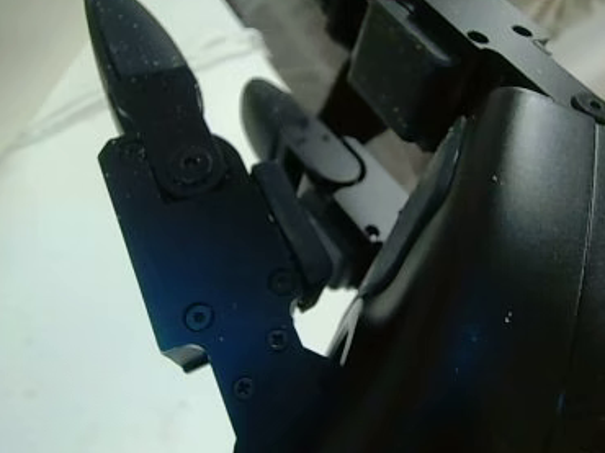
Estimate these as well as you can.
Q: farther from camera: the spot at (100, 95) or the spot at (210, 0)?
A: the spot at (210, 0)
Q: farther from camera: the spot at (228, 89) or the spot at (118, 435)?
A: the spot at (228, 89)
Q: farther from camera: the spot at (475, 318) or the spot at (216, 26)?
A: the spot at (216, 26)
Q: How far does the spot at (244, 251) lie from the point of view of this shot in cm?
A: approx. 7.9 cm
